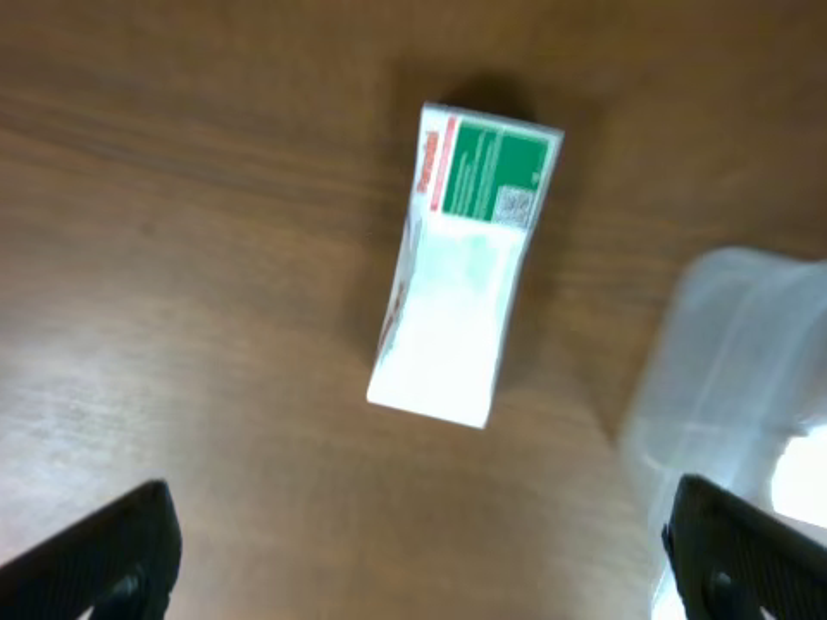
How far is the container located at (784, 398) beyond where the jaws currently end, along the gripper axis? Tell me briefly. Approximately 14.0 cm.
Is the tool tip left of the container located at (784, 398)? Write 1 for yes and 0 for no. 1
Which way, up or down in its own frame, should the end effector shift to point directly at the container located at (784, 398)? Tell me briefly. The gripper should go down.
